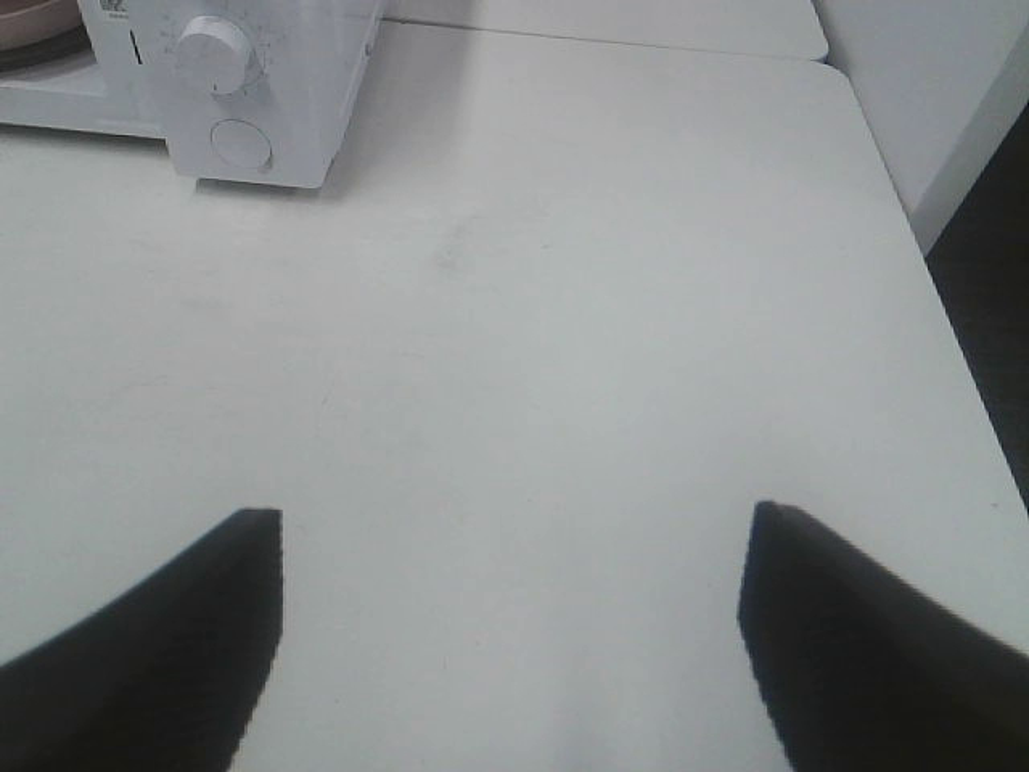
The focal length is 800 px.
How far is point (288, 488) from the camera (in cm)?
39.7
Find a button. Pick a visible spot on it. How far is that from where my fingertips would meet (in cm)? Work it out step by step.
Where the fingertips would meet: at (516, 563), depth ~ 12.0 cm
Button: at (243, 145), depth ~ 49.0 cm
Forward = object depth - fingertip depth = 49.0 - 12.0 = 37.0 cm
Right of the fingertips ~ -16.5 cm
Down from the fingertips ~ -15.8 cm
Straight-line distance = sqrt(forward**2 + right**2 + down**2) = sqrt(37.0**2 + (-16.5)**2 + (-15.8)**2) = 43.5 cm
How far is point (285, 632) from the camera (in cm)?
35.3
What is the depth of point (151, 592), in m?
0.09
